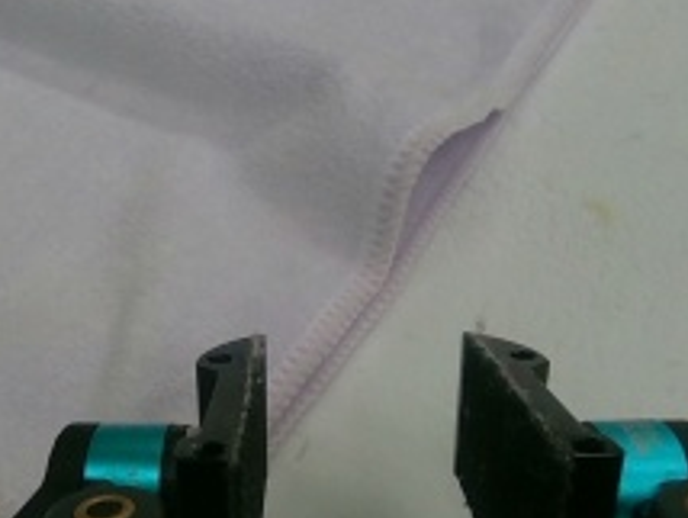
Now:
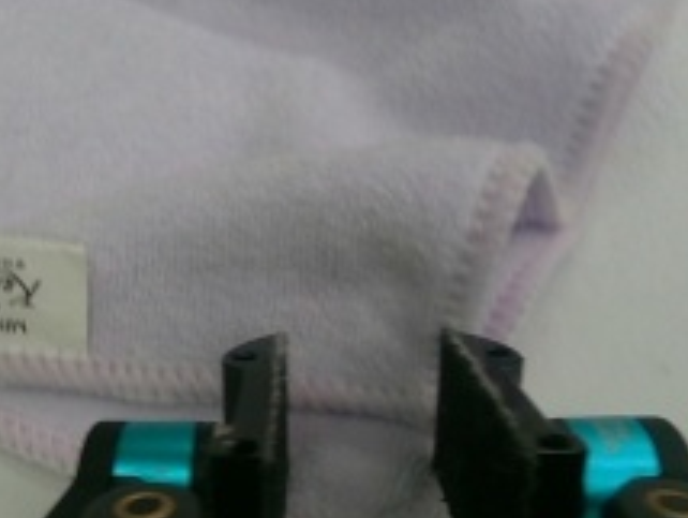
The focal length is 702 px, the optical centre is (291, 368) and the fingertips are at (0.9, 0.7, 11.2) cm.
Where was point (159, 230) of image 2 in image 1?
[44, 287]
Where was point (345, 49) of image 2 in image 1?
[221, 131]
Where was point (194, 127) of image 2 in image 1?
[86, 198]
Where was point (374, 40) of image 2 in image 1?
[244, 124]
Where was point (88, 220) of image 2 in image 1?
out of view
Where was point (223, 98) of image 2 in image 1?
[114, 172]
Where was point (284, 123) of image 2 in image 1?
[159, 194]
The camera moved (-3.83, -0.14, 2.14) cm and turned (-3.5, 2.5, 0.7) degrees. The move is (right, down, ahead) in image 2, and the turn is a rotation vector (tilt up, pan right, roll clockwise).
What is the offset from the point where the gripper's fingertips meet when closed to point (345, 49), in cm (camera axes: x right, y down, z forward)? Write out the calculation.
In image 1: (221, 131)
Lens distortion: small
Corrected for the turn = (221, 131) rotated by (3.5, -2.5, -0.7) degrees = (185, 82)
Parallax in x = 185 - 345 = -160 px
Pixels from centre = 185 - 291 = -106 px
Depth = (focal length * move right - pixels from centre * move ahead) / parallax = (702 * (-3.83) - (-106) * 2.14) / (-160) = (-2688.66 - (-226.84)) / (-160) = -2461.82 / (-160) = 15.4 cm
Right of the camera = (x - centre x) * depth / focal length = (345 - 291) * 15.4 / 702 = 1.2 cm
Down from the camera = (y - centre y) * depth / focal length = (49 - 368) * 15.4 / 702 = -7.0 cm
Offset = (right, down, depth) - fingertips = (1.2, -7.0, 15.4) - (0.9, 0.7, 11.2) = (0.3, -7.7, 4.2) cm
Between the fingers? no
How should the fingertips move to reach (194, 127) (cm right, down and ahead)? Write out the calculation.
In image 1: (86, 198)
Lens distortion: small
Corrected for the turn = (86, 198) rotated by (3.5, -2.5, -0.7) degrees = (46, 152)
Parallax in x = 46 - 194 = -148 px
Pixels from centre = 46 - 291 = -245 px
Depth = (focal length * move right - pixels from centre * move ahead) / parallax = (702 * (-3.83) - (-245) * 2.14) / (-148) = (-2688.66 - (-524.3)) / (-148) = -2164.36 / (-148) = 14.6 cm
Right of the camera = (x - centre x) * depth / focal length = (194 - 291) * 14.6 / 702 = -2.0 cm
Down from the camera = (y - centre y) * depth / focal length = (127 - 368) * 14.6 / 702 = -5.0 cm
Offset = (right, down, depth) - fingertips = (-2.0, -5.0, 14.6) - (0.9, 0.7, 11.2) = (-2.9, -5.7, 3.4) cm
Between the fingers? no
